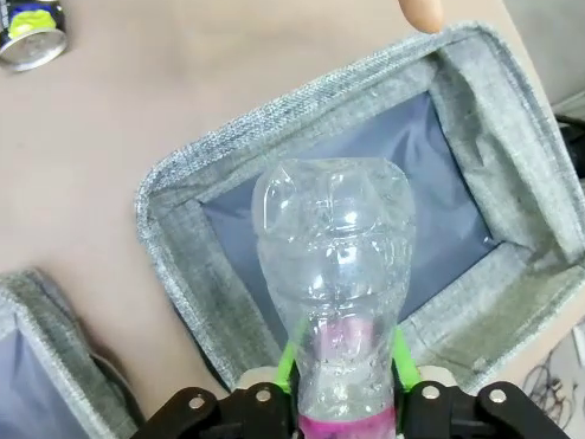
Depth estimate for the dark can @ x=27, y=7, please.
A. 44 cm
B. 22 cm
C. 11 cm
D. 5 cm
B. 22 cm
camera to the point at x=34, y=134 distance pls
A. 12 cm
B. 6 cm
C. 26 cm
C. 26 cm
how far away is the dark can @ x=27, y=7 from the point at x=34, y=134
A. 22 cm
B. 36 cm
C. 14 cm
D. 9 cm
D. 9 cm
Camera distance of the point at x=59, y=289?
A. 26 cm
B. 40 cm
A. 26 cm
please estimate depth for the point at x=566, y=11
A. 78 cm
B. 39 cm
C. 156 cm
C. 156 cm
